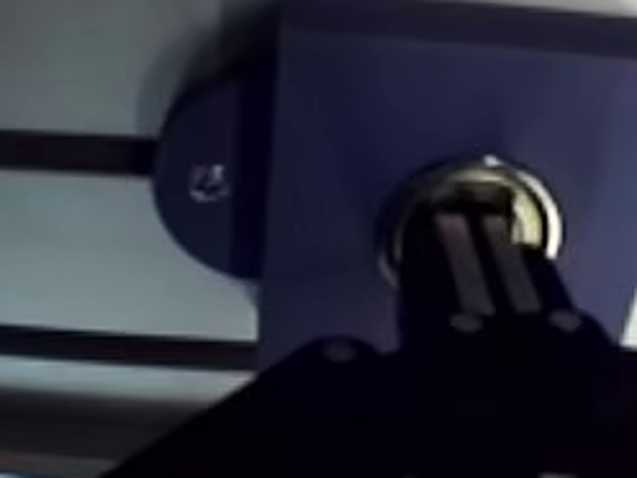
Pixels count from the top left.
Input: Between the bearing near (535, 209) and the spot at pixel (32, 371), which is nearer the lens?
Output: the bearing near (535, 209)
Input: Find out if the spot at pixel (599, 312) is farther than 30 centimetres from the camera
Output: no
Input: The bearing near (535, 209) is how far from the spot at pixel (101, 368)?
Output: 10.9 centimetres
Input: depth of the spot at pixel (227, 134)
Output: 18.5 centimetres
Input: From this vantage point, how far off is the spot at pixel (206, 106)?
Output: 18.3 centimetres
